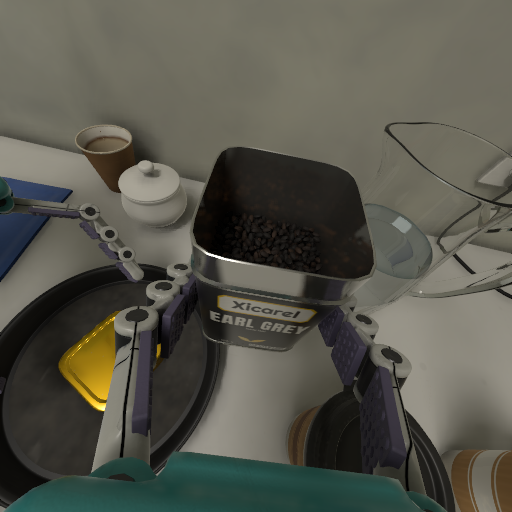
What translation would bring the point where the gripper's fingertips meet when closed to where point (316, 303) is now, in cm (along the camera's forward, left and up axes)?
(-5.4, -2.2, 0.2)

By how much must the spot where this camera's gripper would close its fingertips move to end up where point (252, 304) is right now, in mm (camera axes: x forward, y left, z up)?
(-44, 5, 0)

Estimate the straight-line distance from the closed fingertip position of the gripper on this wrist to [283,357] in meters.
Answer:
0.163

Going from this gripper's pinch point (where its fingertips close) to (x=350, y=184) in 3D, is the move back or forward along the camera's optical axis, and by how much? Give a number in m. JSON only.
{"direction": "back", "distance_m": 0.028}

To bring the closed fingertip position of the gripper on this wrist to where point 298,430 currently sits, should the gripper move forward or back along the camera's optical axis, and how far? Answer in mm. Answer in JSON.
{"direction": "forward", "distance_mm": 39}

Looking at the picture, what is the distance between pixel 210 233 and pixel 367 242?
0.267ft

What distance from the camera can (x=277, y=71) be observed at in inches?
10.61

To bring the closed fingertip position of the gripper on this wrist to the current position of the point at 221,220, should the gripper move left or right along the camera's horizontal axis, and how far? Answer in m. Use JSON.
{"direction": "left", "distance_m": 0.027}

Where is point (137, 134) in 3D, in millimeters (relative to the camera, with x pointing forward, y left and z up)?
(367, 193, 197)

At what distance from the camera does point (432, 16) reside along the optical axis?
215 millimetres

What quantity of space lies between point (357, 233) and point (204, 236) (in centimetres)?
7.4

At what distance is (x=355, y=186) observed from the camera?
116mm

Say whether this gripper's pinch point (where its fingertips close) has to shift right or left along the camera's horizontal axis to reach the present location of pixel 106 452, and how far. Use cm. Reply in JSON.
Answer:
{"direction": "left", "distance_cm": 3.7}

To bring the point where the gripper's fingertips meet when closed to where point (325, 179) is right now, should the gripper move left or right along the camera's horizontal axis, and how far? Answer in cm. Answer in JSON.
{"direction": "right", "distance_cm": 3.7}

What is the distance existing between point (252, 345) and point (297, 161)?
4.97 inches

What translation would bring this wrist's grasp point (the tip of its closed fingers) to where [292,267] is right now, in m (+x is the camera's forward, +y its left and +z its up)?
(-0.015, -0.019, 0.015)

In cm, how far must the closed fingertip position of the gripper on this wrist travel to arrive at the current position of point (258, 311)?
3.8

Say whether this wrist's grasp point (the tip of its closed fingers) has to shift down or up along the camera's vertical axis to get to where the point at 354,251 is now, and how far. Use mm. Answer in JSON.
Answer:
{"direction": "up", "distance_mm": 24}

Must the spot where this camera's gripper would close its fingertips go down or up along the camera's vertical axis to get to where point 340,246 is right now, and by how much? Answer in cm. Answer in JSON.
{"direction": "up", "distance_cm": 2.7}

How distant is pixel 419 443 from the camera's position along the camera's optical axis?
0.464ft
